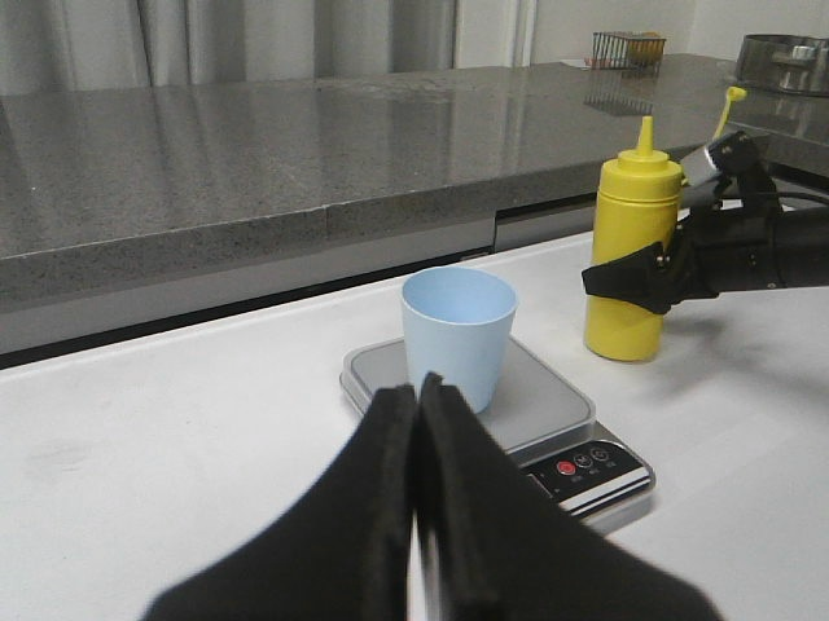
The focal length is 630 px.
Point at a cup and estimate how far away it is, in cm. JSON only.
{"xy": [459, 309], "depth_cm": 44.9}
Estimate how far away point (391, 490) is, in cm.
8.2
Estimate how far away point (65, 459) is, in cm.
43.1
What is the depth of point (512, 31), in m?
1.36
